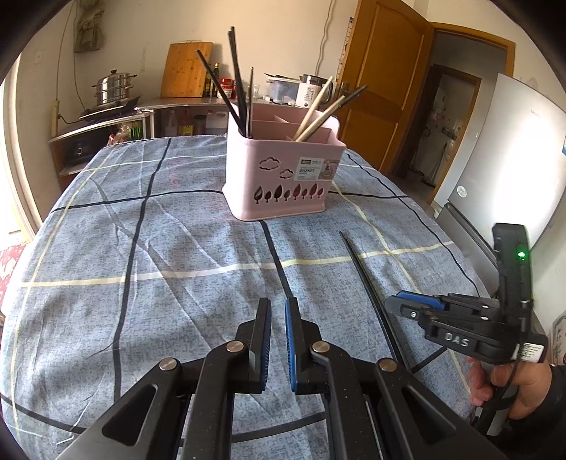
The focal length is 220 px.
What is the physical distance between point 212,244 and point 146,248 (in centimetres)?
7.8

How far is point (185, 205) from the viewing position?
0.916 feet

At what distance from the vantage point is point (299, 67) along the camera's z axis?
48.43 inches

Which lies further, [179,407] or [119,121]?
[119,121]

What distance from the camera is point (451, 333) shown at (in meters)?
0.12

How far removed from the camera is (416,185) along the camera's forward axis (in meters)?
2.91

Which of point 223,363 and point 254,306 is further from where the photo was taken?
point 254,306

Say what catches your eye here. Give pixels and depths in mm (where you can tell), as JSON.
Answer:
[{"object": "kettle", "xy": [310, 90], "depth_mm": 1031}, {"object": "wooden door", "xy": [382, 81], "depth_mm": 1114}, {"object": "white fridge", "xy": [506, 159]}, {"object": "pink utensil basket", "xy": [287, 177], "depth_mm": 268}, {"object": "steel pot", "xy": [113, 88]}, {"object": "blue checked tablecloth", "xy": [142, 248], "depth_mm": 211}]

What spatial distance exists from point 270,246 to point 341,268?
8.7 cm

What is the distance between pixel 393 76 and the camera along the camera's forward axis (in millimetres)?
1085

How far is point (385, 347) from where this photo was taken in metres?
0.18

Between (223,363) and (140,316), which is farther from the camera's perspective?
(140,316)

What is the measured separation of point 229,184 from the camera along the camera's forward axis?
0.30 meters

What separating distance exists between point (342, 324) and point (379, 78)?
171.1 centimetres

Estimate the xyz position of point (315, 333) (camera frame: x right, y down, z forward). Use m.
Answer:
(0.015, 0.038, 0.090)

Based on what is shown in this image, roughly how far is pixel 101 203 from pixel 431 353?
48.9 cm

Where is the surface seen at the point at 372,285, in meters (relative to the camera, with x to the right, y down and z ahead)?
(0.108, 0.044, 0.237)

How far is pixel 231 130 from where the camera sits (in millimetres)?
248
